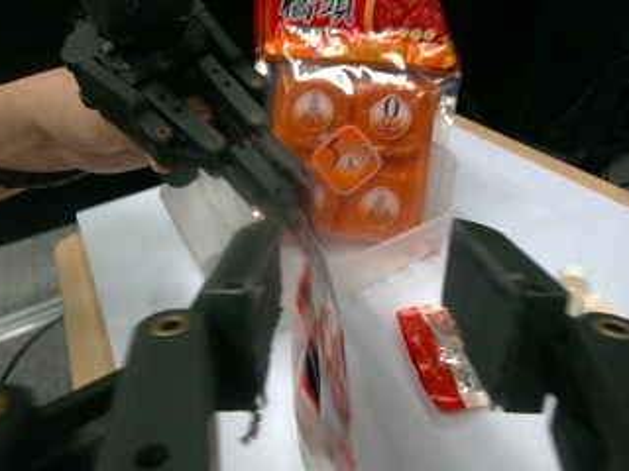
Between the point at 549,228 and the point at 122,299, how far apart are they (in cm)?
41.6

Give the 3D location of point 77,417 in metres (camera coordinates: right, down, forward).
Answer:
(-0.035, 0.027, 0.064)

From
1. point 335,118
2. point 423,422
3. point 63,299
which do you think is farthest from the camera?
point 63,299

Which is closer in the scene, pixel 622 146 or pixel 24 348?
pixel 24 348

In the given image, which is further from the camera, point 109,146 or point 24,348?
point 24,348

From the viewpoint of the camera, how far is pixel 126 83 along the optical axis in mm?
183

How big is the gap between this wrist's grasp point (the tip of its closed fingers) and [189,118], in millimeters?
113

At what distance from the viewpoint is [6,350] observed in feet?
3.93

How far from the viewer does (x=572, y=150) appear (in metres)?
1.52

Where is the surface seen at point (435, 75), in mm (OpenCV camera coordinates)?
(104, -138, 365)

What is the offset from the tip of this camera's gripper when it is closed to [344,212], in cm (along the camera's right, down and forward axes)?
(1.8, -2.7, 28.3)

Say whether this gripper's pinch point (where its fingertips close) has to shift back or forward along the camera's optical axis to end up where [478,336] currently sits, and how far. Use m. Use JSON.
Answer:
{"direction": "back", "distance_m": 0.026}

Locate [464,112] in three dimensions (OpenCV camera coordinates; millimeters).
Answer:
(579, -473, 1630)

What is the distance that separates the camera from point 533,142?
1.57 m

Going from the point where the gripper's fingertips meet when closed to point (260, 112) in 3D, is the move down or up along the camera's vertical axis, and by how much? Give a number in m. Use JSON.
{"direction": "up", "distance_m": 0.062}

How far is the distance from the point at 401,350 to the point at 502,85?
1.50 metres

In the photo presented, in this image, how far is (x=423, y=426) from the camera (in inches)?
10.99

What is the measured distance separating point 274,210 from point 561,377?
130 millimetres

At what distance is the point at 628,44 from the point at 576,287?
128.9cm

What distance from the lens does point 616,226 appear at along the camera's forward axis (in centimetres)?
41.1

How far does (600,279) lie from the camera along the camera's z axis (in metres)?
0.36

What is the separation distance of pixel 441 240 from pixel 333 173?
0.388 ft

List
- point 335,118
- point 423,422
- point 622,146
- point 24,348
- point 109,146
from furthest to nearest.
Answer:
point 622,146 > point 24,348 > point 335,118 > point 423,422 > point 109,146

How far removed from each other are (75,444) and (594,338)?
77 millimetres

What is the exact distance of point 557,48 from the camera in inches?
53.51

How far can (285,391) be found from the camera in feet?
1.01

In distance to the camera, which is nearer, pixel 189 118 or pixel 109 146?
pixel 189 118
